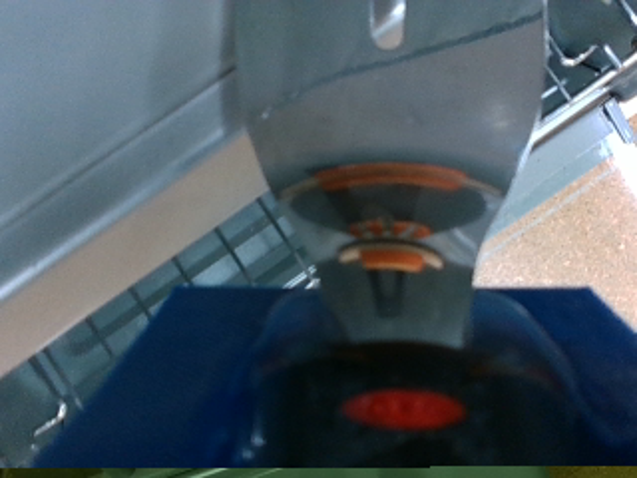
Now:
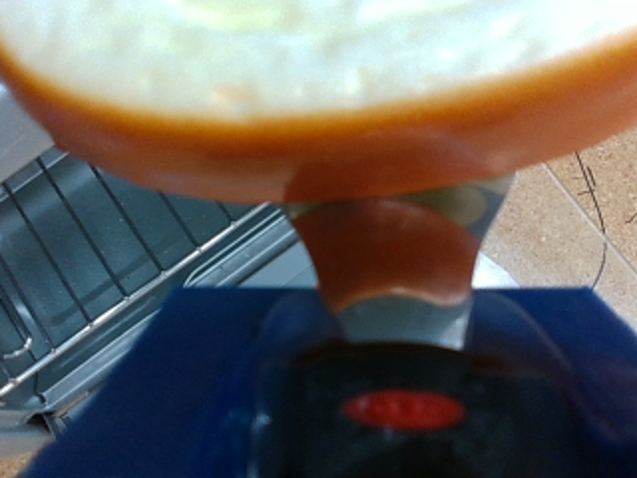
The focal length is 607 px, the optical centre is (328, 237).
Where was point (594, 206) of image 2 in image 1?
out of view
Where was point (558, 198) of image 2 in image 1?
out of view
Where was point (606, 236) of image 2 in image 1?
out of view
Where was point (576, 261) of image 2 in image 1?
out of view
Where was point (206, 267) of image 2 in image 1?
hidden
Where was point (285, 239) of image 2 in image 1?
hidden
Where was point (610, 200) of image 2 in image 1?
out of view
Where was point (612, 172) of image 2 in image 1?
out of view
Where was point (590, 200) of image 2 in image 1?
out of view
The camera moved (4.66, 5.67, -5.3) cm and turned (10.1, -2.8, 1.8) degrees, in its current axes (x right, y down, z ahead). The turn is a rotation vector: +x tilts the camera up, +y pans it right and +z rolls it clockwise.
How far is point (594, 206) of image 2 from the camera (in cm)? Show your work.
Match in image 1: out of view, so can't triangulate
Depth by eye ≈ 38.2 cm
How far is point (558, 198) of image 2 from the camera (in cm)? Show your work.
Match in image 1: out of view, so can't triangulate
Depth by eye ≈ 38.5 cm
